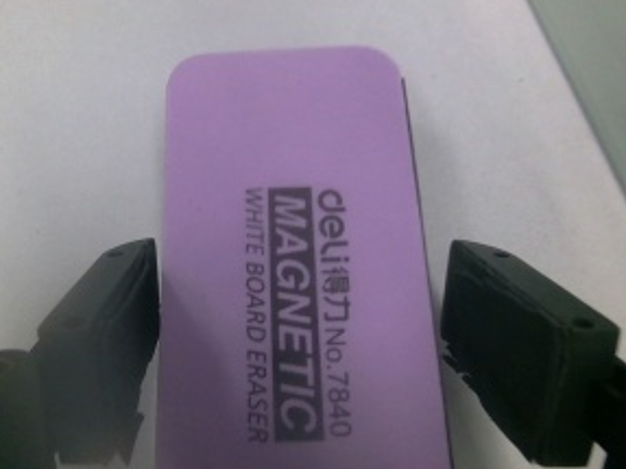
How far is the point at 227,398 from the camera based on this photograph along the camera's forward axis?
8.1cm

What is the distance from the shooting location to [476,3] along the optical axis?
14.5cm

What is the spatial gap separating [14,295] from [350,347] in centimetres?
8.5

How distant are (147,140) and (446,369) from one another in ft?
0.31

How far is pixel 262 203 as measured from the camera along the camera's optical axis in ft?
0.30

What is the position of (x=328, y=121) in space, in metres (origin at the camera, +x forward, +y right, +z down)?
(0.098, 0.003, -0.023)

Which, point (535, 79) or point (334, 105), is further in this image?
point (535, 79)

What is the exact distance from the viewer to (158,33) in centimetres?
13.6

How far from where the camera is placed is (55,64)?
13.1cm

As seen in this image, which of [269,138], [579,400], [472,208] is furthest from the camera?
[472,208]

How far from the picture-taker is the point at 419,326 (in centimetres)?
8.7

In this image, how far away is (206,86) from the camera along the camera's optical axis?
0.324 ft

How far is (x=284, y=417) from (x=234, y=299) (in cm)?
2.2

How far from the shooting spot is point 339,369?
3.27 inches

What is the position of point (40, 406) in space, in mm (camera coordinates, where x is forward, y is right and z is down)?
(51, -31, 20)

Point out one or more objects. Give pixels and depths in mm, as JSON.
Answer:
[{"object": "purple whiteboard eraser", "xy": [293, 267], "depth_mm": 88}]

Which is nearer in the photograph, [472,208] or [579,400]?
[579,400]

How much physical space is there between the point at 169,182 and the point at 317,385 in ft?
0.16
